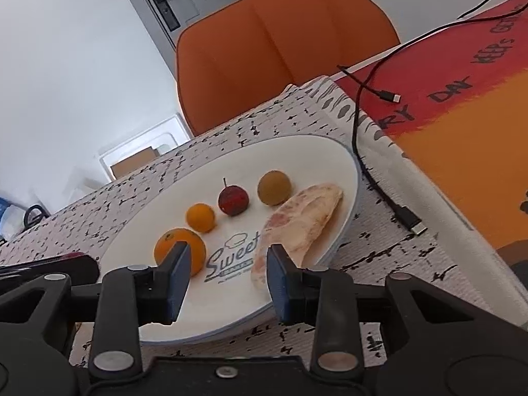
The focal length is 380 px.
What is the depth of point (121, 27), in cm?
163.0
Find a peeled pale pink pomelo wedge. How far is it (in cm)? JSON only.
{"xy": [301, 221], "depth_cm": 22.9}
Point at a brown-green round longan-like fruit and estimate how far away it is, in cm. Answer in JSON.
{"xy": [273, 187], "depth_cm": 28.7}
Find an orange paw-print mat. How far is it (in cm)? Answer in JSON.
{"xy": [498, 180], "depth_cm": 20.1}
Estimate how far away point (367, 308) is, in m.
0.084
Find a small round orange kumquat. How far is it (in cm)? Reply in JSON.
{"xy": [201, 217], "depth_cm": 29.9}
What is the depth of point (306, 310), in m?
0.091
